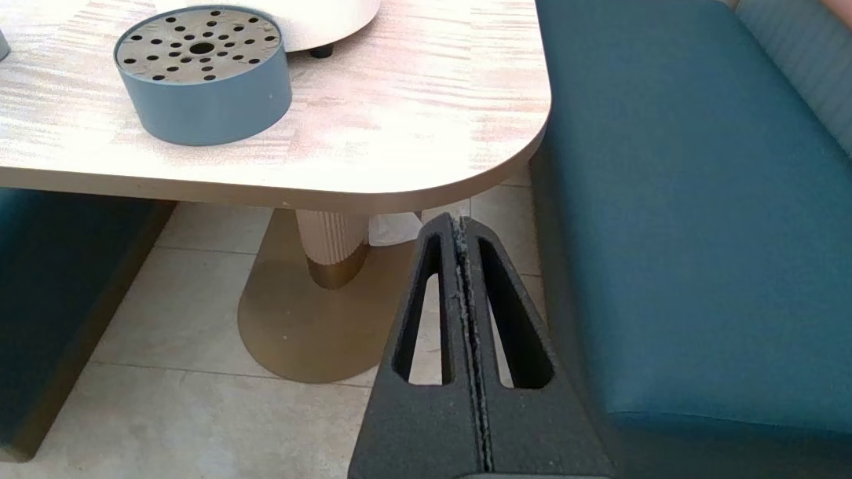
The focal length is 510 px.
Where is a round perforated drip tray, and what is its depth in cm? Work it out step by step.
Pixel: (202, 43)
Edges: (115, 53), (279, 36)
Apparent span = √((279 − 115)² + (53 − 36)²) = 165 px
True span ≈ 11.8 cm
Depth = focal length × true span ÷ apparent span = 510 × 11.8 ÷ 165 = 36.5 cm
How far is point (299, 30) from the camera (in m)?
0.432
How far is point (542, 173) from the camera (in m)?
0.991
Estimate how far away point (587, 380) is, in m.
0.635
